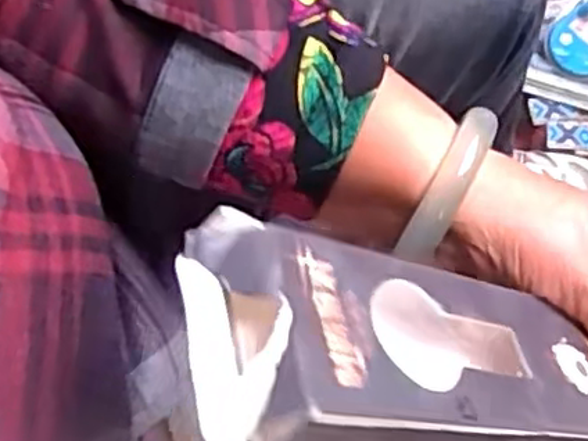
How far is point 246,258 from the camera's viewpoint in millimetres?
242

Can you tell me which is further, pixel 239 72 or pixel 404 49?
pixel 404 49

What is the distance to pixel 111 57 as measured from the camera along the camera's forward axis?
12.95 inches

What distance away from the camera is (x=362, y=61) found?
1.092 feet

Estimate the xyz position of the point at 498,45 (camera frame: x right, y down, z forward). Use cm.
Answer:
(9.5, -8.2, 39.7)

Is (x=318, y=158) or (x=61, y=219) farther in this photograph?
(x=318, y=158)

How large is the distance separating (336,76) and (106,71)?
0.084m

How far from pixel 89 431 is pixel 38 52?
13.6 cm

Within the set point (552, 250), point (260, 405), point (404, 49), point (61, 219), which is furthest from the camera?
point (404, 49)

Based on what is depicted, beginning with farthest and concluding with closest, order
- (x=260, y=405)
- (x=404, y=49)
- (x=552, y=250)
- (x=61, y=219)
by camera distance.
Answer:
(x=404, y=49) → (x=552, y=250) → (x=61, y=219) → (x=260, y=405)

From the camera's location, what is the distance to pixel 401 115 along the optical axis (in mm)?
332

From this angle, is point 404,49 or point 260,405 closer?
point 260,405

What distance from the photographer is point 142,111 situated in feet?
1.103

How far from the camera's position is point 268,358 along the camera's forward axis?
0.230 m

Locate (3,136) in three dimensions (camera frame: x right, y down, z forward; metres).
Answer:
(-0.083, -0.025, 0.268)

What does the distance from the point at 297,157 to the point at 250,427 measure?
0.427 feet

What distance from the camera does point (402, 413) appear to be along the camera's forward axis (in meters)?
0.240

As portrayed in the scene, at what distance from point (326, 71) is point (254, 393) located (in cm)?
14.1

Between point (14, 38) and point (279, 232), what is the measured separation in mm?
145

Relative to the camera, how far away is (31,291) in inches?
10.55

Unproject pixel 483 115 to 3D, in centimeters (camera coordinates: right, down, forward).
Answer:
(7.4, -4.1, 33.8)

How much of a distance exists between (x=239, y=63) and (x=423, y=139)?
2.91 inches

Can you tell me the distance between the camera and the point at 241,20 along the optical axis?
31.6 centimetres
